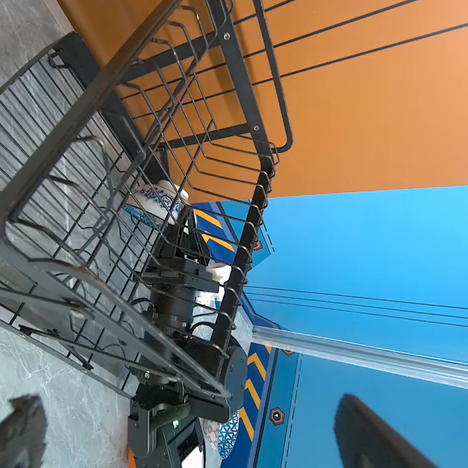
Operator: Would lining up on the blue-white floral bowl located at 158,201 mean heading right?
Robot: no
Operator: How far should the end effector advance along its axis to be level with the blue-white floral bowl located at 158,201?
Robot: 31.8 centimetres
